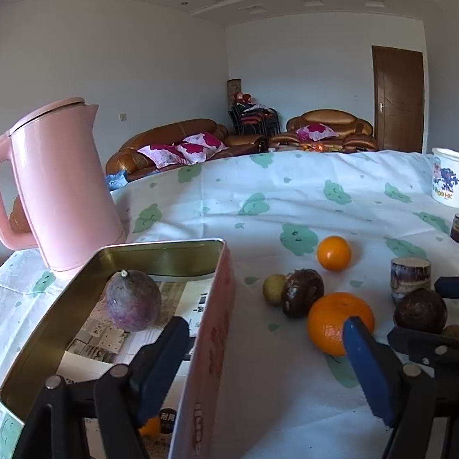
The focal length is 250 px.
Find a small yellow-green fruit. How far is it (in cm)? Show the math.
Location: (274, 287)
Opposite edges: (269, 305), (276, 273)
Span in pixels = √((276 - 269)² + (305 - 273)²) = 33 px
True span ≈ 2.7 cm
Depth = focal length × true span / span in pixels = 250 × 2.7 / 33 = 20.5 cm
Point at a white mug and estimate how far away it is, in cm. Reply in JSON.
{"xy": [454, 177], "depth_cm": 33.1}
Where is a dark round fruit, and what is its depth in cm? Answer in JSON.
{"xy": [421, 312], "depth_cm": 14.9}
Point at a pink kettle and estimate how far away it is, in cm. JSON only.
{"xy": [63, 183], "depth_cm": 22.2}
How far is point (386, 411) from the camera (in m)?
0.061
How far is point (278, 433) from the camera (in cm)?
11.9
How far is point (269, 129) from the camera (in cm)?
378.5
